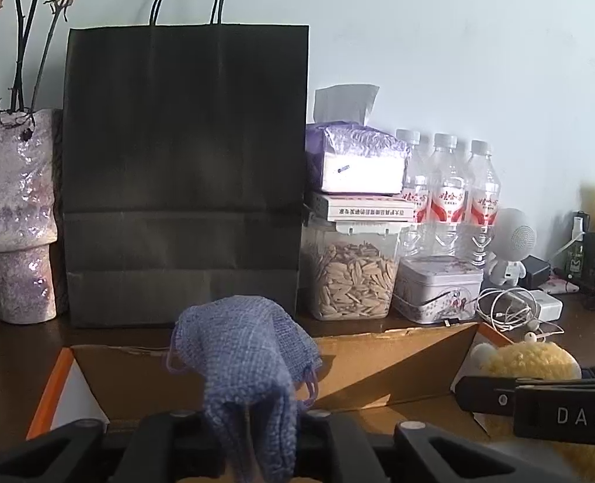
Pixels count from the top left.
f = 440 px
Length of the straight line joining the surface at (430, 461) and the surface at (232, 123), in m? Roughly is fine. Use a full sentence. The 3D distance between the surface at (430, 461) and the surface at (232, 123) comes to 0.40m.
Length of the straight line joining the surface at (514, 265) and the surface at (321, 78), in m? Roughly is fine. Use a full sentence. The 3D distance between the surface at (514, 265) and the surface at (321, 78) comes to 0.40m.
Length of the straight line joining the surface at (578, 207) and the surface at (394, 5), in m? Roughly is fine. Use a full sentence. The 3D distance between the surface at (578, 207) and the surface at (394, 5) comes to 0.50m.
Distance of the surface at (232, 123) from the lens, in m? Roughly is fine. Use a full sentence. The photo places the surface at (232, 123) at a depth of 0.43m.
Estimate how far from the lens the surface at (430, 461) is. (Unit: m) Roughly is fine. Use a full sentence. The z-distance from the camera to the surface at (430, 461) is 0.07m.
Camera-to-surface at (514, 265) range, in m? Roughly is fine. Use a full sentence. Along the camera's viewing axis, the surface at (514, 265) is 0.63m out.
